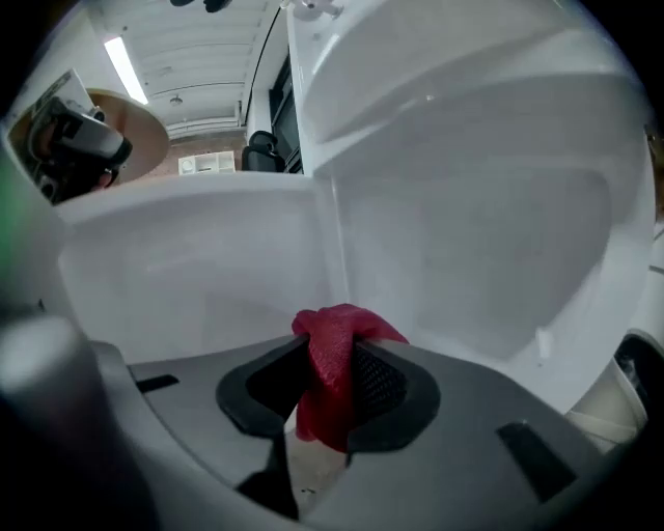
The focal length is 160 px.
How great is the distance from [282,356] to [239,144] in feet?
12.762

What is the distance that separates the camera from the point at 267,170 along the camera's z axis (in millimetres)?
1137

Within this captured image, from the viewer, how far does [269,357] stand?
2.55 inches

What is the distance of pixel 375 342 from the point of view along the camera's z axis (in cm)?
8.1

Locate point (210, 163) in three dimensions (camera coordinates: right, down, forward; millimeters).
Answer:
(-2198, -1790, 2129)

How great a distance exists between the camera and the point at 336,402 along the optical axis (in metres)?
0.072

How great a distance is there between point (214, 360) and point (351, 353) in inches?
2.83

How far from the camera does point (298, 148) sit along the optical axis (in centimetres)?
136.0

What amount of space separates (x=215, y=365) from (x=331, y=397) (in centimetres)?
6.4

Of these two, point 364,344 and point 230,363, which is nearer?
point 230,363

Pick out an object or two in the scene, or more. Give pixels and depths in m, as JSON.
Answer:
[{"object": "red cloth", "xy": [330, 385], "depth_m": 0.075}]

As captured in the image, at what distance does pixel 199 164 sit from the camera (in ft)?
6.653

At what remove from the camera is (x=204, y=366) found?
0.155 feet

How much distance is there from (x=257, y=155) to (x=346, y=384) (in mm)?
1415

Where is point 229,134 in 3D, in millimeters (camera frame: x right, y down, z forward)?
(-2072, -2604, 2317)

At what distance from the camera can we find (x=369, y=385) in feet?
0.229
